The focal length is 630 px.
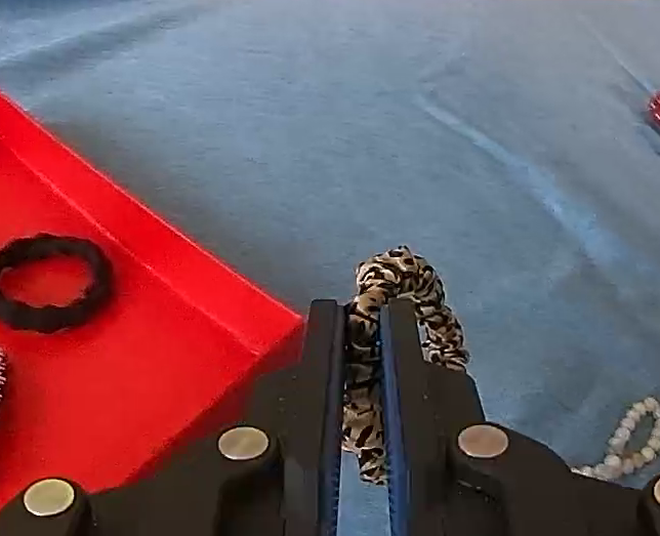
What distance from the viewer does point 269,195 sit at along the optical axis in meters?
0.308

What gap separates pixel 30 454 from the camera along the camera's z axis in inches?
7.77

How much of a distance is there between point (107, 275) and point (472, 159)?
20.4 centimetres

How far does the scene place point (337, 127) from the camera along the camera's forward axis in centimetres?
35.1

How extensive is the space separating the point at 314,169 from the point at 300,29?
166mm

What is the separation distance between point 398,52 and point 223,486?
39.0cm

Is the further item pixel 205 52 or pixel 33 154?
pixel 205 52

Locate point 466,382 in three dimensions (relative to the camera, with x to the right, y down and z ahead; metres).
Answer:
(0.022, 0.019, 0.099)

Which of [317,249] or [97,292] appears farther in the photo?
[317,249]

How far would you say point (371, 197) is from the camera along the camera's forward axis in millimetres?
312

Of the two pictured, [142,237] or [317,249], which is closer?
[142,237]

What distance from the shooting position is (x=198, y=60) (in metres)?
0.392

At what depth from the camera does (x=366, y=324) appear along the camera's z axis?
122mm

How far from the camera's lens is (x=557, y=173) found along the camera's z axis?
0.335 metres

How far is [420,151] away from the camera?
13.45 inches

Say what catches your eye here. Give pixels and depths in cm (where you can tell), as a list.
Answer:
- red tray (164, 230): 23.8 cm
- blue bedsheet (318, 137): 34.3 cm
- leopard-print scrunchie (405, 291)
- black braided band (46, 283)

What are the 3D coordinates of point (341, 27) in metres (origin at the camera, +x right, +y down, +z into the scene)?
(0.008, -0.178, 0.444)
